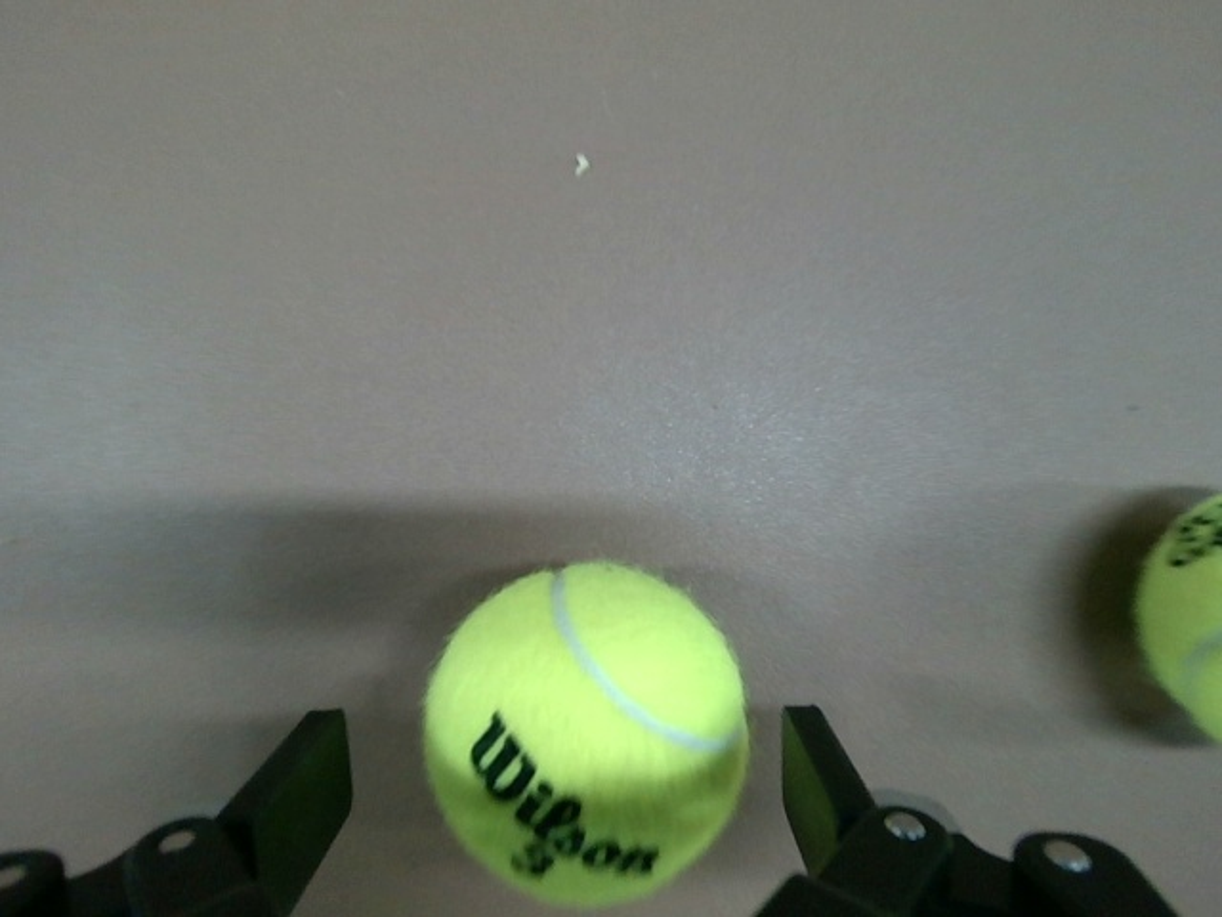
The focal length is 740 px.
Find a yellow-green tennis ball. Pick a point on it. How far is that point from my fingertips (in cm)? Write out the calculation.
Where the fingertips would meet: at (566, 730), depth: about 16.4 cm
Yellow-green tennis ball: at (587, 711), depth: about 12.9 cm
Forward = object depth - fingertip depth = 12.9 - 16.4 = -3.5 cm
Right of the fingertips: about 0.6 cm
Down from the fingertips: about -1.6 cm
Distance = sqrt(forward^2 + right^2 + down^2) = sqrt((-3.5)^2 + 0.6^2 + (-1.6)^2) = 3.9 cm
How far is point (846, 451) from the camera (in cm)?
19.2
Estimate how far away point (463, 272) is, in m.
0.192
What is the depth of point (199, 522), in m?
0.186
